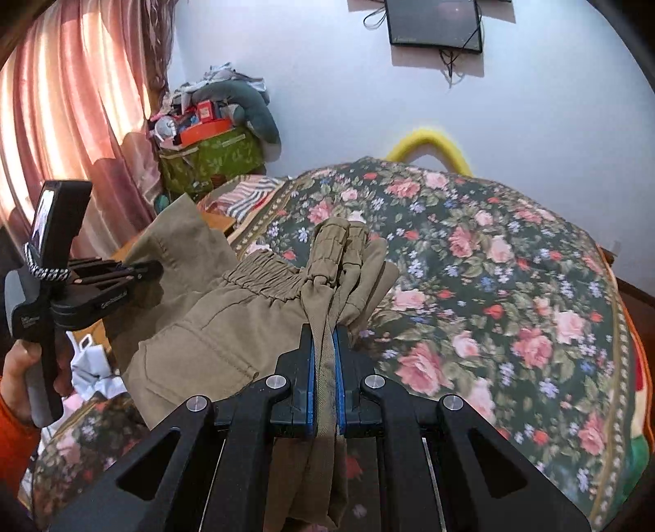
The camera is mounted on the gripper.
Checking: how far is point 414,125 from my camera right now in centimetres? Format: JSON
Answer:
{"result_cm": 98.8}
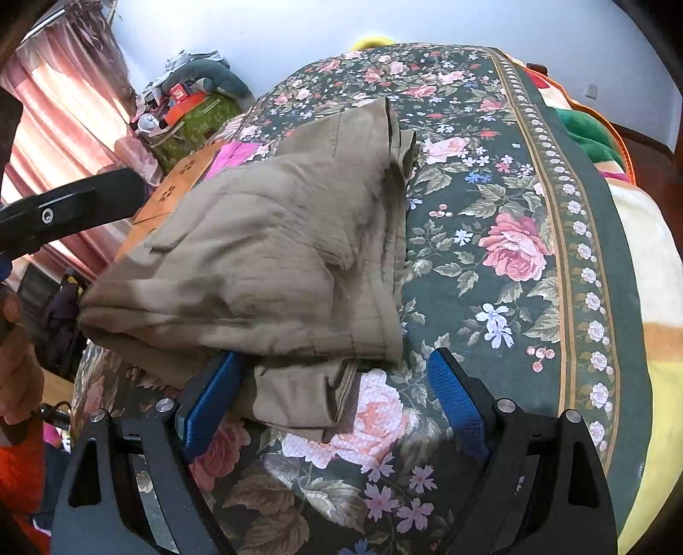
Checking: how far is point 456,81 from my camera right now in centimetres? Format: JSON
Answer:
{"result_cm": 33.3}
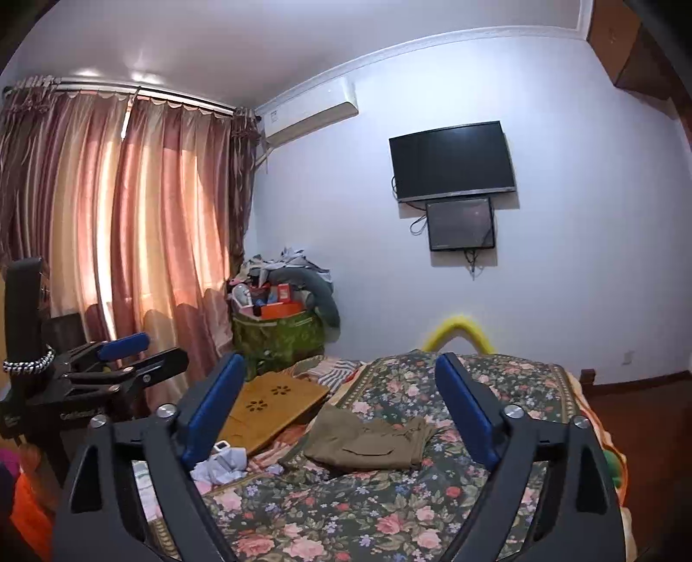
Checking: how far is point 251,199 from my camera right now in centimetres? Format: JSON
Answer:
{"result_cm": 224.0}
